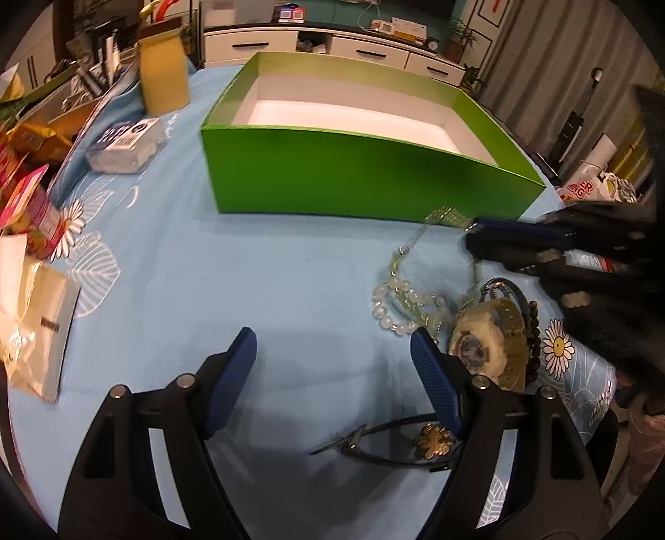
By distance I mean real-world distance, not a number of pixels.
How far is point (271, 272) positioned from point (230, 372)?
83 mm

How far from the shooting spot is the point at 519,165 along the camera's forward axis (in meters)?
0.191

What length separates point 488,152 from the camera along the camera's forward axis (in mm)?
232

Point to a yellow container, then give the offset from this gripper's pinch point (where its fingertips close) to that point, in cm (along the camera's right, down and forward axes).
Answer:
[164,79], offset (-21.2, -26.7, 7.5)

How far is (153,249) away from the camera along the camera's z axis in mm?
149

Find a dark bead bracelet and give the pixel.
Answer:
(533, 332)

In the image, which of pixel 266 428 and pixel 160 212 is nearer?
pixel 266 428

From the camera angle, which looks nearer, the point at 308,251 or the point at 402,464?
the point at 402,464

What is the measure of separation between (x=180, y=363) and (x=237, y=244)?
0.284 feet

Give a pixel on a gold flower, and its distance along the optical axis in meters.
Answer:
(432, 439), 0.108 meters

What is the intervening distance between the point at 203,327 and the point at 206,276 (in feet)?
0.111

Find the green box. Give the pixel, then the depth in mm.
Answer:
(365,175), 156 mm

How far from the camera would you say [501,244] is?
11.7 centimetres

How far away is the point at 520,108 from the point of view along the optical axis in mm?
1553

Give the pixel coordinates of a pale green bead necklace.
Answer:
[398,299]

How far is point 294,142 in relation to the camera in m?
0.131

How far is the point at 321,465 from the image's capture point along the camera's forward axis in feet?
0.343

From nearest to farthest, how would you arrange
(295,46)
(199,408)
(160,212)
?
(199,408) < (160,212) < (295,46)

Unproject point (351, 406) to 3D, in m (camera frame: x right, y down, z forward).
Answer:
(0.010, 0.079, 0.125)

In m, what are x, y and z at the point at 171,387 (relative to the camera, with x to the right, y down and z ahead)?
(-0.053, 0.041, 0.064)

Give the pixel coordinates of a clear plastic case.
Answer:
(125,145)

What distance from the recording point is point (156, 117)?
0.242 m

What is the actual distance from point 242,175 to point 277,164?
0.024 m
